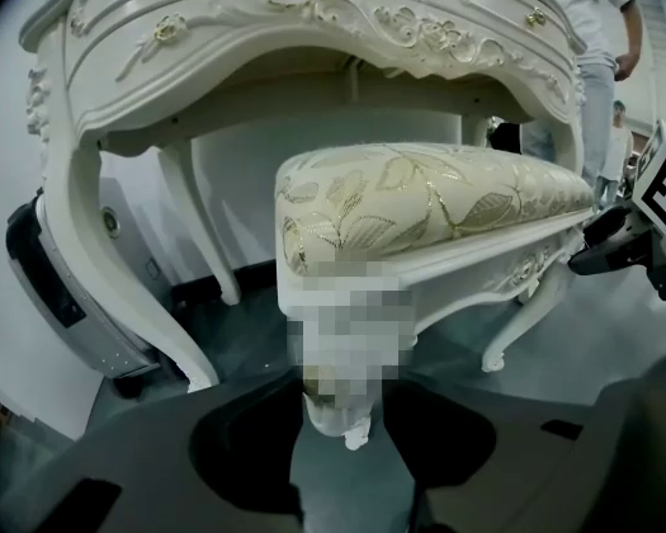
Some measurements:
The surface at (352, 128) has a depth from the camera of 0.492 m.
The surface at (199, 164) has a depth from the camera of 0.460 m.
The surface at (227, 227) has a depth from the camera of 0.578 m.
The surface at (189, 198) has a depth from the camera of 0.424 m.
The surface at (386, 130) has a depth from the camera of 0.509 m.
